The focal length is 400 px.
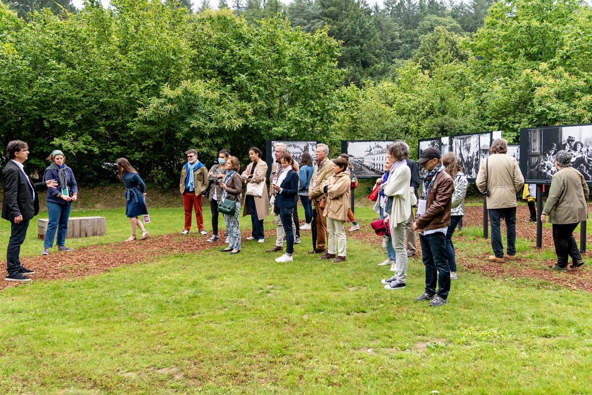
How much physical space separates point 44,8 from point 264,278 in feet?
65.7

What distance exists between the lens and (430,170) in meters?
5.11

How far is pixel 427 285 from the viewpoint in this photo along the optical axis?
17.2 ft

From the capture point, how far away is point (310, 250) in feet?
28.1

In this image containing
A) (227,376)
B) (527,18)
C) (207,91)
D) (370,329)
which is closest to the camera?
(227,376)

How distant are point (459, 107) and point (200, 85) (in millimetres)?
12697

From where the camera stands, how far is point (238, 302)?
5309mm

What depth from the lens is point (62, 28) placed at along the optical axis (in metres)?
18.1

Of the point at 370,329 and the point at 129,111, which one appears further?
the point at 129,111

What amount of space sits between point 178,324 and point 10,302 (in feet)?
8.27

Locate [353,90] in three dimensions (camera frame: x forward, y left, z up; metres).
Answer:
(25.97, -3.72, 6.89)

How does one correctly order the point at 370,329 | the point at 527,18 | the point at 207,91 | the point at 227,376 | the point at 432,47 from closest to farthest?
the point at 227,376, the point at 370,329, the point at 207,91, the point at 527,18, the point at 432,47

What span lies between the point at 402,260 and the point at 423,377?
101 inches

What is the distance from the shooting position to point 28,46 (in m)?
17.1

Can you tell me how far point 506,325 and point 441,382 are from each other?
1555 millimetres

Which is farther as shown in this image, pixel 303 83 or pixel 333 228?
pixel 303 83

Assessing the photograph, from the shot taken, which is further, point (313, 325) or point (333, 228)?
point (333, 228)

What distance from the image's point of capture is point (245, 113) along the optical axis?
57.5ft

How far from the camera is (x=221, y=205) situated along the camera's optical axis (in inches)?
314

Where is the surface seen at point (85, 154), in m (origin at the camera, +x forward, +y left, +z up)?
(19.69, 10.25, 2.11)

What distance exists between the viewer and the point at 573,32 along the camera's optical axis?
734 inches

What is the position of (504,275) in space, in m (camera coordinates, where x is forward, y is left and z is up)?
(6.55, -3.38, -1.26)

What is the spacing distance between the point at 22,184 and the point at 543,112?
752 inches
